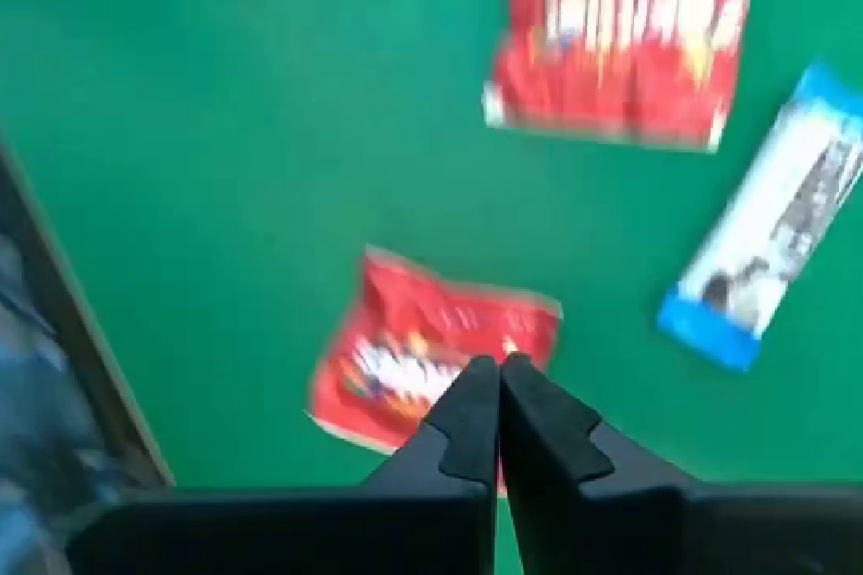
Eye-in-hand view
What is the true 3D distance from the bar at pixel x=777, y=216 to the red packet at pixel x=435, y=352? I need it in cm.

12.5 centimetres

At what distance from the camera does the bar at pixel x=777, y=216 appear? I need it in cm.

17.2 centimetres

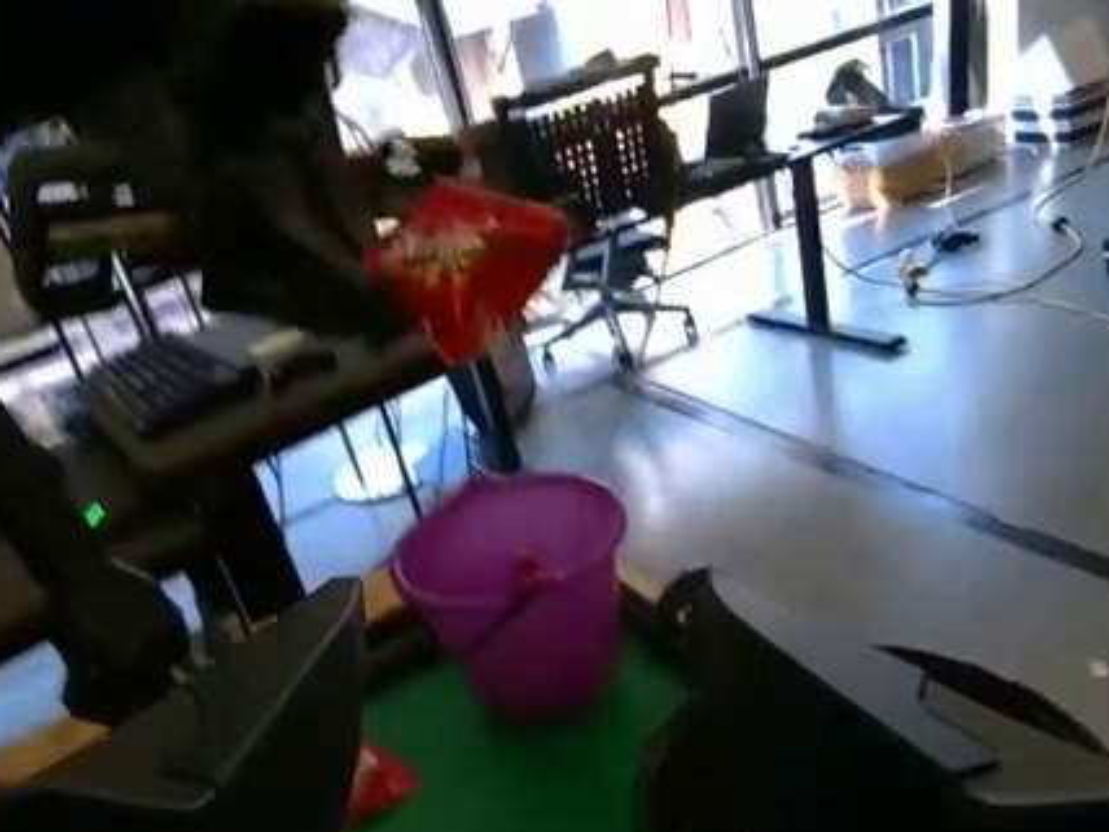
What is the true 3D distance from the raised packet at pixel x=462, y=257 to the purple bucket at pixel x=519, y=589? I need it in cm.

28.8 centimetres

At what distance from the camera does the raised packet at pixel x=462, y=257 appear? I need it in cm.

25.8 centimetres

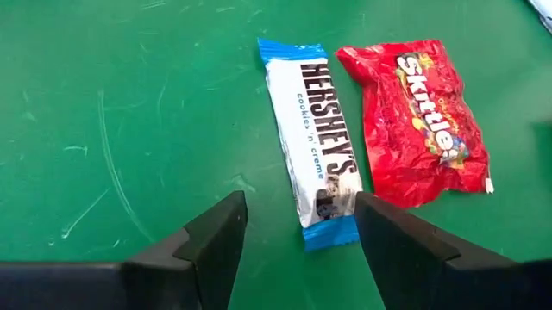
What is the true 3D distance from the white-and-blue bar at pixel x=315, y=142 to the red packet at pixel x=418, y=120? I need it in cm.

5.1 centimetres

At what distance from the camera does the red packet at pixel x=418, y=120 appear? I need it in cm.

12.5 centimetres

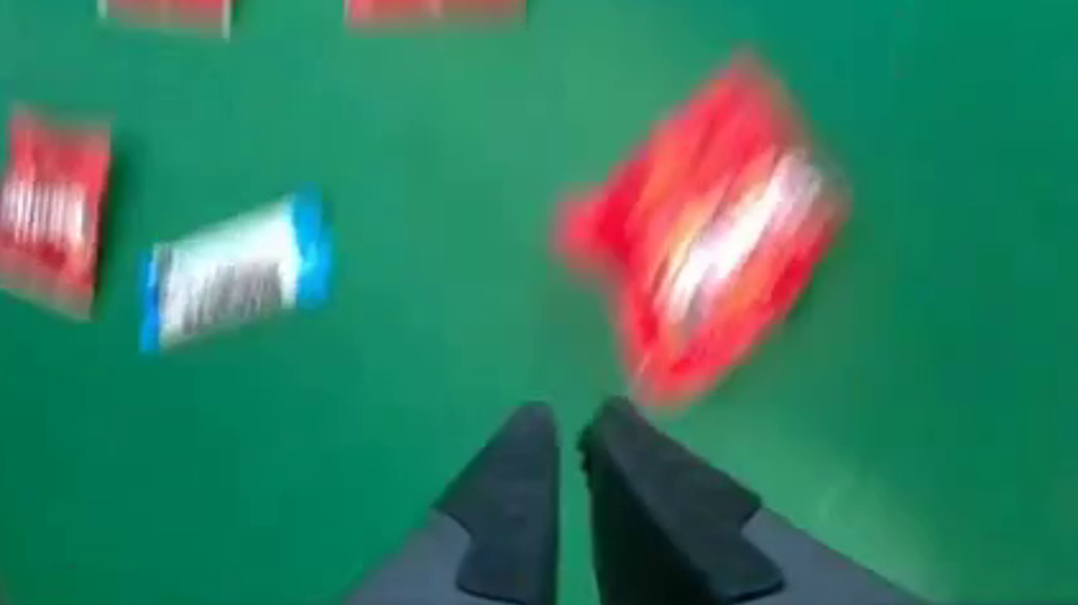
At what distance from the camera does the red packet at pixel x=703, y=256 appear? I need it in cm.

23.6 centimetres

